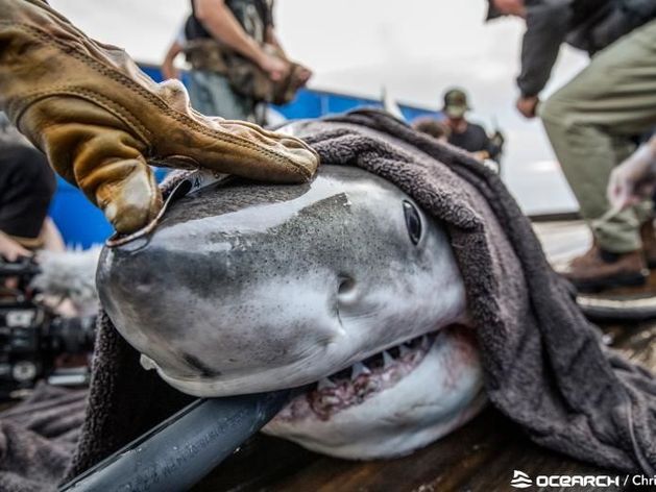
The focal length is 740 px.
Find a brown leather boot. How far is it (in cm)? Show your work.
Position in the image: (606, 270)
Edge pixels: (559, 272), (646, 267)
Apparent span = sqrt((646 - 559)^2 + (272 - 267)^2) = 87 px
Real span ≈ 27.0 cm
Depth = focal length * real span / apparent span = 740 * 27.0 / 87 = 229.7 cm
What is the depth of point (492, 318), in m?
1.292
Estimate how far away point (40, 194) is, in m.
2.213
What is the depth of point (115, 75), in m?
1.003
